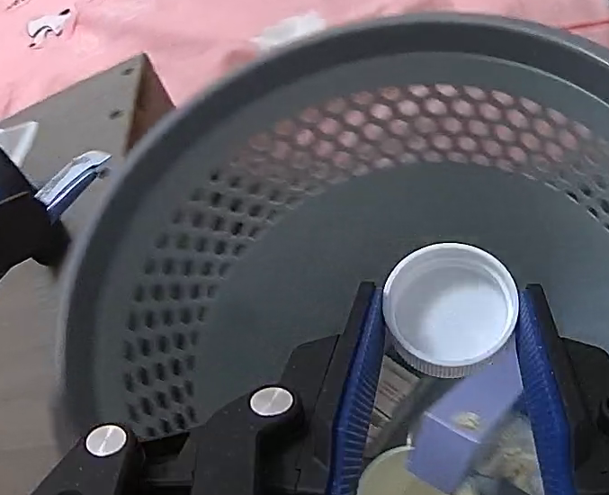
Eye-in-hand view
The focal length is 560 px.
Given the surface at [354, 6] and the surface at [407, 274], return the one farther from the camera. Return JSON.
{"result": "surface at [354, 6]"}

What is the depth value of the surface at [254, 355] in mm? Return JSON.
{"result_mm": 328}

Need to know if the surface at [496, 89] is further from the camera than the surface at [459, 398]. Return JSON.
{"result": false}

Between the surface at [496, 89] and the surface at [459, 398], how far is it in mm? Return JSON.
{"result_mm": 161}

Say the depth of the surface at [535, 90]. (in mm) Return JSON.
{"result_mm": 224}

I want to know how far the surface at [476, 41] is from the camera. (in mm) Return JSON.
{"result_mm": 227}

